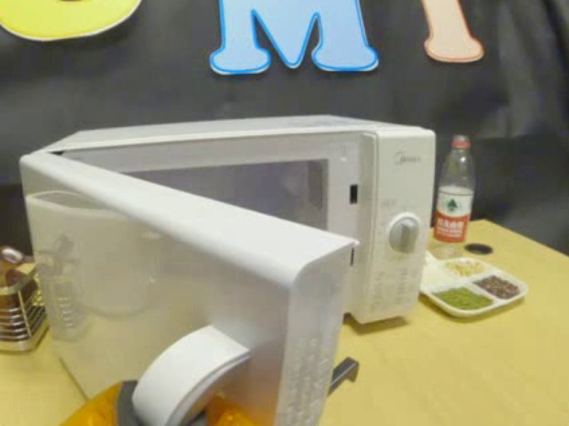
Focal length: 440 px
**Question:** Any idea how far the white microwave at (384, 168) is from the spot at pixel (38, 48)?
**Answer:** Around 63cm

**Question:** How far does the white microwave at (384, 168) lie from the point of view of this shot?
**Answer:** Around 46cm

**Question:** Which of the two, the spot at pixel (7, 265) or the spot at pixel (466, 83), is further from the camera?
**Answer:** The spot at pixel (466, 83)

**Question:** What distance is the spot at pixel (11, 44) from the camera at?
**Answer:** Around 60cm

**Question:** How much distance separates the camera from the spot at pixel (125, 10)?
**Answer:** Around 67cm

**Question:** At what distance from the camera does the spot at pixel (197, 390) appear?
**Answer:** Around 12cm

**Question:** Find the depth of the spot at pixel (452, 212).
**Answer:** Around 73cm

